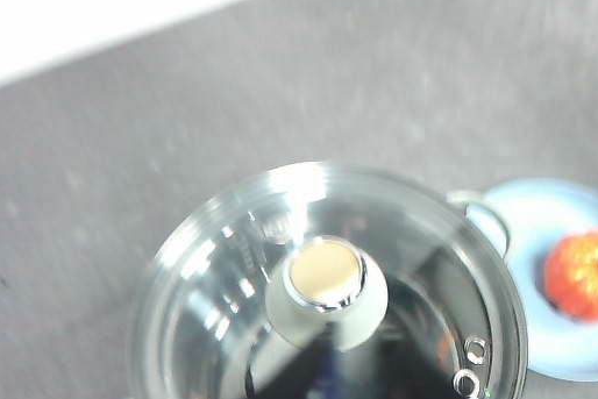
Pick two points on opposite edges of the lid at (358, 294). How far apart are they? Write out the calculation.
Actual size ≈ 24.0 cm
Edge pixels: (136, 305), (515, 287)
Size in pixels = √((515 − 136)² + (305 − 287)²) = 379 px
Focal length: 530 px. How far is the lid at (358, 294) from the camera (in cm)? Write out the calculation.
Depth = focal length × actual size / size in pixels = 530 × 24.0 / 379 = 33.6 cm
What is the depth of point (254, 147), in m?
0.585
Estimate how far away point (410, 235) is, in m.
0.394
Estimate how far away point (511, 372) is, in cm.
31.3
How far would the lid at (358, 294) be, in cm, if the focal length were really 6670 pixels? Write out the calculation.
Depth = focal length × actual size / size in pixels = 6670 × 24.0 / 379 = 422.4 cm
